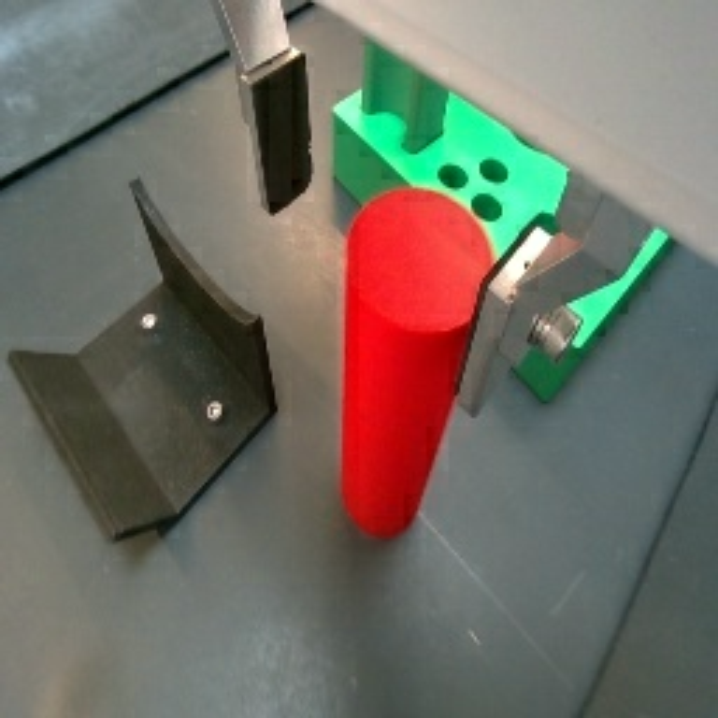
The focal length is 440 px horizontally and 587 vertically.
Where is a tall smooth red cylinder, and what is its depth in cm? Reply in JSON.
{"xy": [416, 262], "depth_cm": 14.1}
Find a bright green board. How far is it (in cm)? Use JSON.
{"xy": [481, 164], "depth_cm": 32.5}
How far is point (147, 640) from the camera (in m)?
0.23
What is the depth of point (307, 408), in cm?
28.9
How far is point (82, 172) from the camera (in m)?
0.38
